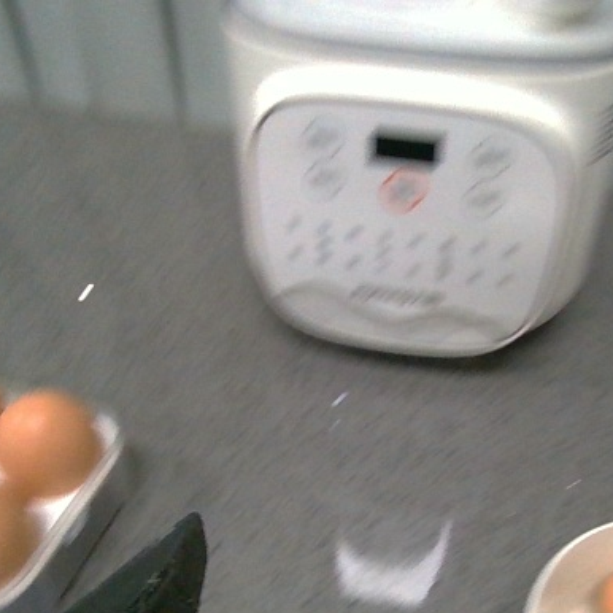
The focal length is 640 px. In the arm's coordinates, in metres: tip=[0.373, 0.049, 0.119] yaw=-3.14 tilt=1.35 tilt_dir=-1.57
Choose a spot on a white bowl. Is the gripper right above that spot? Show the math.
White bowl: at (556, 580)
Going straight down, the gripper lands: below the picture
Error right in the picture ≈ 0.054 m
Error up in the picture ≈ 0.064 m
Picture right, in the arm's axes = (cos(yaw), sin(yaw)) = (cos(-3.14), sin(-3.14)) = (-1.000, -0.002)
Picture up, in the arm's axes = (-sin(yaw), cos(yaw)) = (0.002, -1.000)
Move = error right × picture right + error up × picture up = 0.054 × (-1.000, -0.002) + 0.064 × (0.002, -1.000) = (-0.054, -0.064) m
Goal = tip + move = (0.373, 0.049) + (-0.054, -0.064) = (0.319, -0.015) m
Distance to move = √((-0.054)² + (-0.064)²) = 0.084 m
Lined up (within 0.02 m)? 0.084 ≥ 0.02, so no
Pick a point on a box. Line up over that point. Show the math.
Box: at (57, 548)
Going straight down, the gripper lands: below the picture
Error right in the picture ≈ -0.140 m
Error up in the picture ≈ 0.082 m
Picture right, in the arm's axes = (cos(yaw), sin(yaw)) = (cos(-3.14), sin(-3.14)) = (-1.000, -0.002)
Picture up, in the arm's axes = (-sin(yaw), cos(yaw)) = (0.002, -1.000)
Move = error right × picture right + error up × picture up = -0.140 × (-1.000, -0.002) + 0.082 × (0.002, -1.000) = (0.140, -0.082) m
Goal = tip + move = (0.373, 0.049) + (0.140, -0.082) = (0.513, -0.033) m
Distance to move = √(0.140² + (-0.082)²) = 0.162 m
Already lined up (within 0.02 m)? 0.162 ≥ 0.02, so no
